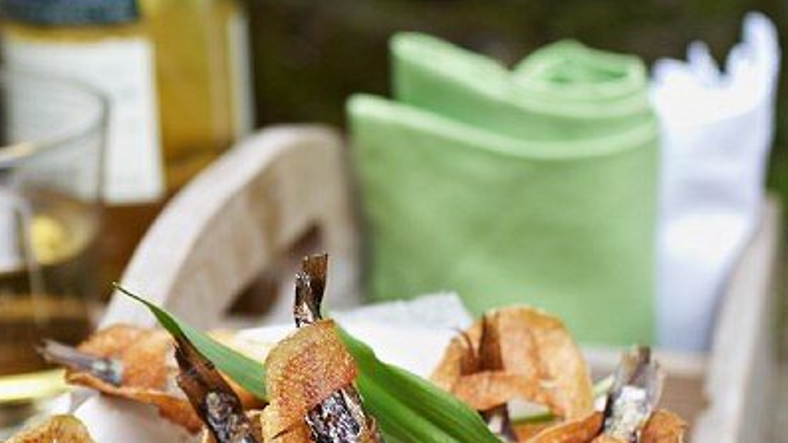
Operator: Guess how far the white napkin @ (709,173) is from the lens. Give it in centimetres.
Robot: 79.1 centimetres
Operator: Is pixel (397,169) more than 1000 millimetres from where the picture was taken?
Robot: no
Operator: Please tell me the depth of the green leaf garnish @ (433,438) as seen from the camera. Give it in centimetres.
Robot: 58.7 centimetres
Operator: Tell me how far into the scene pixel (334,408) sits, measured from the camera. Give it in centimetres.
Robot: 57.0 centimetres
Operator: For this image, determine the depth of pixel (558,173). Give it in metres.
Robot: 0.745 metres
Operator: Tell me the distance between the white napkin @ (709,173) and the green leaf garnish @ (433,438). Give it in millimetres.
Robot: 239 millimetres
